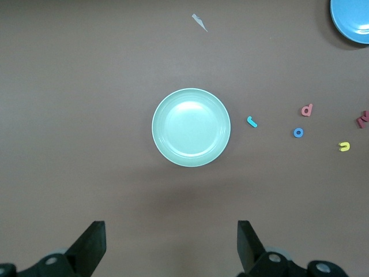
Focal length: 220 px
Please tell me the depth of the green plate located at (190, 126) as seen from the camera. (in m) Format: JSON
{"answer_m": 0.581}
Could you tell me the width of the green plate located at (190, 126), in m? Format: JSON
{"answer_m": 0.198}
